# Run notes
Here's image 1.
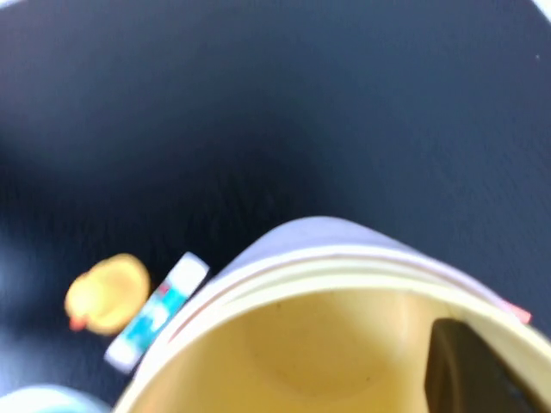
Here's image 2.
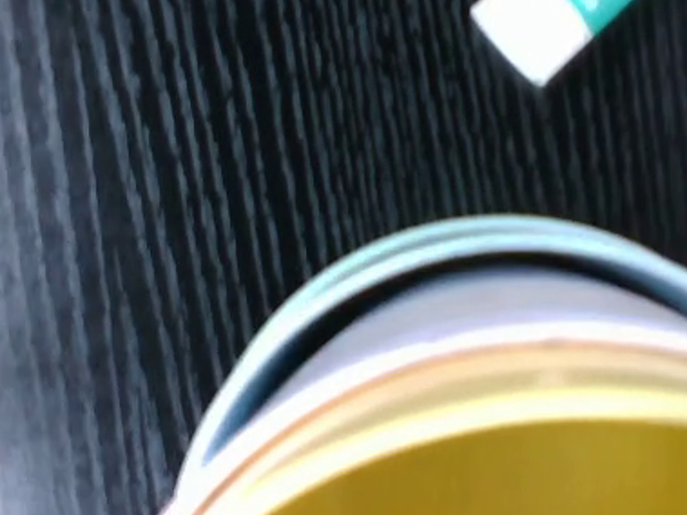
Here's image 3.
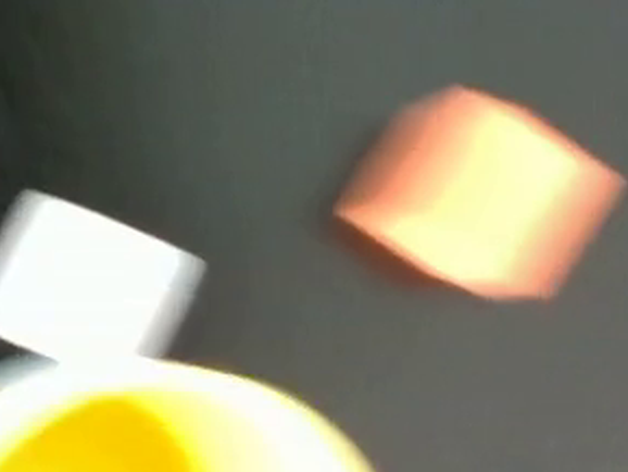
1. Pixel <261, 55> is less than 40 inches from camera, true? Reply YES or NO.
YES.
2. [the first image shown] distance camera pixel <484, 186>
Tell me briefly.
Depth: 15.8 inches.
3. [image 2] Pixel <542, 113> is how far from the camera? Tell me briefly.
That's 8.2 inches.
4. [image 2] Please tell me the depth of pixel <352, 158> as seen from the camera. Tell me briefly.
8.1 inches, roughly.
